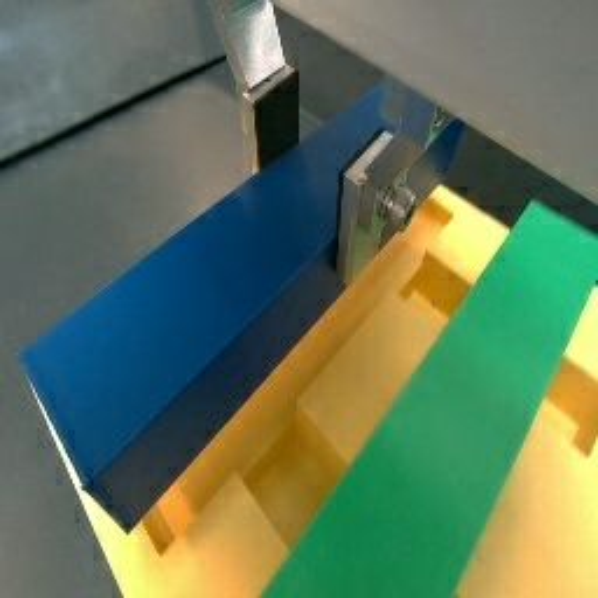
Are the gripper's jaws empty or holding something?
Holding something
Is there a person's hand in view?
No, none is visible.
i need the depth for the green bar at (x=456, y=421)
12.1 centimetres
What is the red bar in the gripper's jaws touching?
No bar there is red; it's blue.
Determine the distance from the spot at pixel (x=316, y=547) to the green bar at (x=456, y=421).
5.6 centimetres
